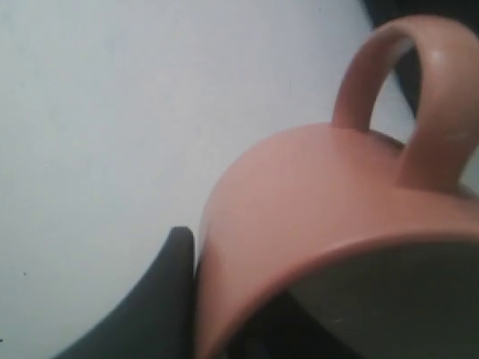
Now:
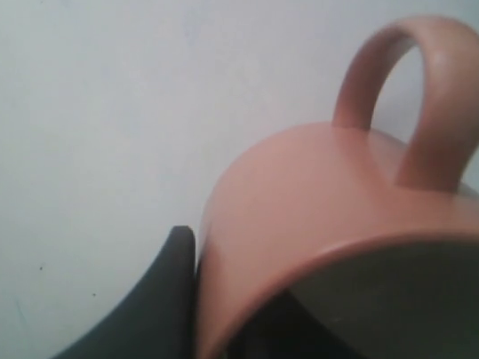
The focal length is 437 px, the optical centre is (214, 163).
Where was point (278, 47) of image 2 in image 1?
[189, 73]
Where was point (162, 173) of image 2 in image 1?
[94, 171]
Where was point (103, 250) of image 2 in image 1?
[39, 238]
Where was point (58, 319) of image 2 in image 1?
out of view
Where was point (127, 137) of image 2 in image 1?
[65, 140]
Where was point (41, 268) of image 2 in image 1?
out of view
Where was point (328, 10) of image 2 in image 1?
[226, 48]
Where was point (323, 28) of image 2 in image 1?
[223, 61]
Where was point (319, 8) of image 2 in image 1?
[219, 46]
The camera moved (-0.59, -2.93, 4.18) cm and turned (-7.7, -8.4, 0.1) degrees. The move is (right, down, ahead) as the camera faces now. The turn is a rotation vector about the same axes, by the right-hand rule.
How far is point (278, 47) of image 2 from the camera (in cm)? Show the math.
Match in image 1: (189, 73)
Lens distortion: small
Corrected for the turn = (189, 73) rotated by (7.7, 8.4, -0.1) degrees = (253, 9)
Parallax in y = 9 - 47 = -38 px
Pixels from centre = 9 - 163 = -154 px
Depth = (focal length × move down - pixels from centre × move ahead) / parallax = (437 × (-2.93) - (-154) × 4.18) / (-38) = (-1280.41 - (-643.72)) / (-38) = -636.69 / (-38) = 16.8 cm
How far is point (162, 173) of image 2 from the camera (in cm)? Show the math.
Match in image 1: (94, 171)
Lens distortion: small
Corrected for the turn = (94, 171) rotated by (7.7, 8.4, -0.1) degrees = (160, 113)
Parallax in y = 113 - 173 = -60 px
Pixels from centre = 113 - 163 = -50 px
Depth = (focal length × move down - pixels from centre × move ahead) / parallax = (437 × (-2.93) - (-50) × 4.18) / (-60) = (-1280.41 - (-209)) / (-60) = -1071.41 / (-60) = 17.9 cm
